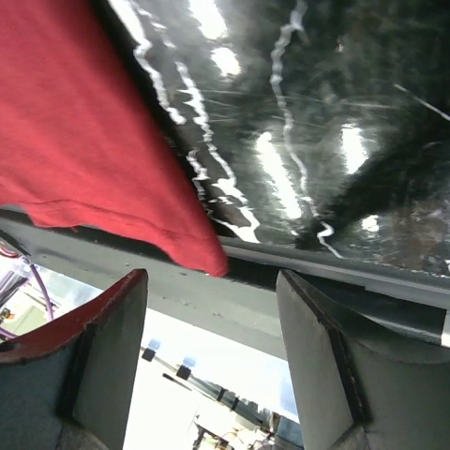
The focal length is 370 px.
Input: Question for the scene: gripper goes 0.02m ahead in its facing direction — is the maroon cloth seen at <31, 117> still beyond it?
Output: yep
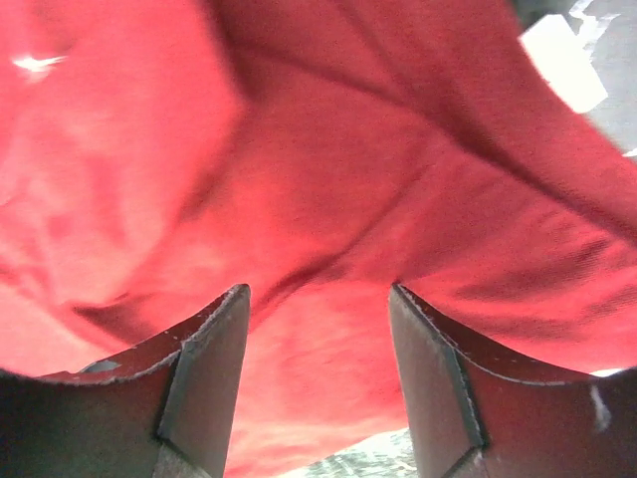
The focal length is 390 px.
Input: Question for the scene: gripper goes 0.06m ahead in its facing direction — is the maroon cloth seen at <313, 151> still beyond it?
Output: nope
